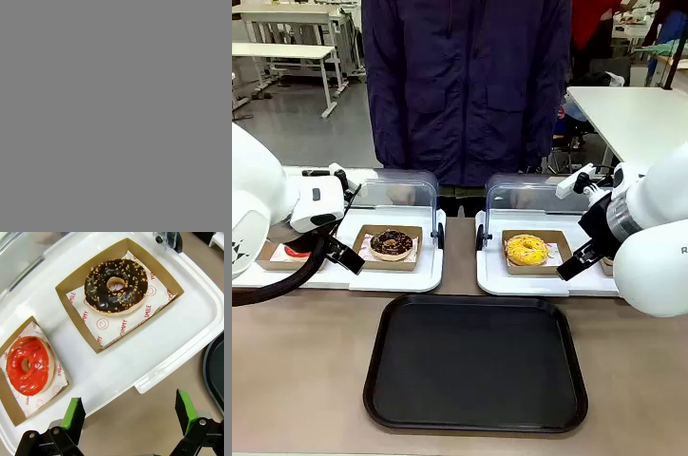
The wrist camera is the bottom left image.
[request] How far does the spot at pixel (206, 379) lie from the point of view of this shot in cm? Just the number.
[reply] 20.3
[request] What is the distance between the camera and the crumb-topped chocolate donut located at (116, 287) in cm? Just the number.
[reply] 23.9
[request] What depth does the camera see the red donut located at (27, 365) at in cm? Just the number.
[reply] 24.7
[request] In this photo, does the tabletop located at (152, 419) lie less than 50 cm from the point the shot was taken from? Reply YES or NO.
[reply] YES.
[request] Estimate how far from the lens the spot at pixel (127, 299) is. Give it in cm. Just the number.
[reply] 21.3
